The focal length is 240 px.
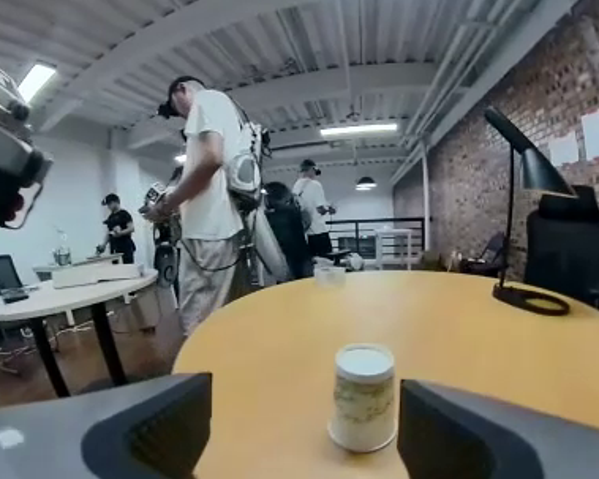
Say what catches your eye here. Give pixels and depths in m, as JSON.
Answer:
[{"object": "cup", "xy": [364, 400], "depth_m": 0.172}]

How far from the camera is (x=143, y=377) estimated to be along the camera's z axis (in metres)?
1.351

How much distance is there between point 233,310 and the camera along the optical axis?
59.2 centimetres

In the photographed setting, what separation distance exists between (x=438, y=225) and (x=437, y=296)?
3.857 m

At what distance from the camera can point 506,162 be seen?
184.1cm

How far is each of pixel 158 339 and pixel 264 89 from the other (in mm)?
3213

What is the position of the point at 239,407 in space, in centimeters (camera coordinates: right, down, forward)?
(-7.5, 20.0, 24.2)

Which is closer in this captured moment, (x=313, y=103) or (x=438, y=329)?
(x=438, y=329)

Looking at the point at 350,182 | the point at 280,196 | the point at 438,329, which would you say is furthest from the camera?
the point at 350,182

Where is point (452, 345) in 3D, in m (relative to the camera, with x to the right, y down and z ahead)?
(0.256, 0.173, 0.328)

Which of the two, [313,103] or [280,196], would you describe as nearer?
[280,196]

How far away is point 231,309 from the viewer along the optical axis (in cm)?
60.7

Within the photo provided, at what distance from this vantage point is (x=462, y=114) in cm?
258.7

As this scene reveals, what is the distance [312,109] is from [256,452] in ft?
13.967

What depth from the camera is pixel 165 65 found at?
230.4cm

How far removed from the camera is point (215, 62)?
244.2 centimetres

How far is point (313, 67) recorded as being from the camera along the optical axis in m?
2.705

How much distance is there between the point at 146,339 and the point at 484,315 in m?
2.551
